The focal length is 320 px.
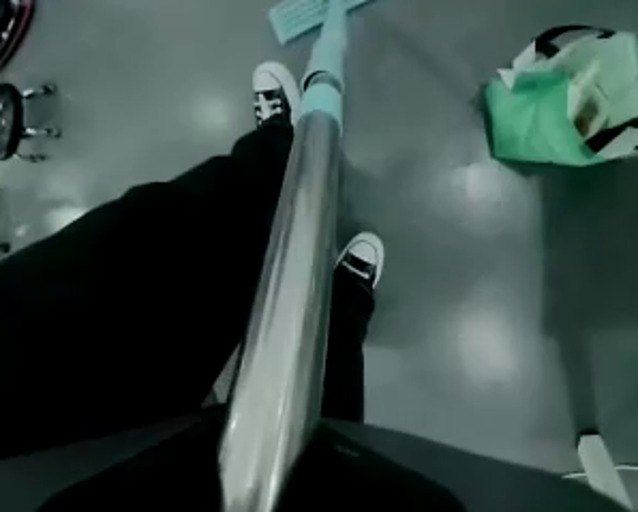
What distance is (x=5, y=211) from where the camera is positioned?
1346mm

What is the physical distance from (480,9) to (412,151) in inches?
14.36

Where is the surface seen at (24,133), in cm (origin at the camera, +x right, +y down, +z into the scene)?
(-121.8, -52.9, 96.3)

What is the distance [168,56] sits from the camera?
0.834 metres

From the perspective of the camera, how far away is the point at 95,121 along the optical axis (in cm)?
97.6

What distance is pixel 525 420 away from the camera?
72.9 cm

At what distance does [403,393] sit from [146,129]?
110.0cm

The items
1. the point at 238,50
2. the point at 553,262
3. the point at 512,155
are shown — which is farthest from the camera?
the point at 238,50

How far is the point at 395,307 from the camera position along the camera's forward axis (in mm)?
780

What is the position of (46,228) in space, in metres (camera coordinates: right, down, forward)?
(-1.297, -0.136, 1.203)

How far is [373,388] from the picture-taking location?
32.67 inches

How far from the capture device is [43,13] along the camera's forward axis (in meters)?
0.985

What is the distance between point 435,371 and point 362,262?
34.0 centimetres

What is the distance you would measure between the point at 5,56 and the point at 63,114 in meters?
0.746

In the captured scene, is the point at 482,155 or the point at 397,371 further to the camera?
the point at 397,371

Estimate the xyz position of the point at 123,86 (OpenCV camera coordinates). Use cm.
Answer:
(-66.1, -59.9, 90.8)

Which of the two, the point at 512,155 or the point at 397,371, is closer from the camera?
the point at 512,155

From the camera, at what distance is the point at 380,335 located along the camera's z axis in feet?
2.635

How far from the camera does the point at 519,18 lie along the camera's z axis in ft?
1.895

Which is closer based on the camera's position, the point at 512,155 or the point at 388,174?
the point at 512,155

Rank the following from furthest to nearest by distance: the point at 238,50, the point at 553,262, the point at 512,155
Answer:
the point at 238,50 → the point at 553,262 → the point at 512,155

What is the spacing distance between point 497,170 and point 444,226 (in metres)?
0.167

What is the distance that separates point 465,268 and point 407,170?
25.6cm
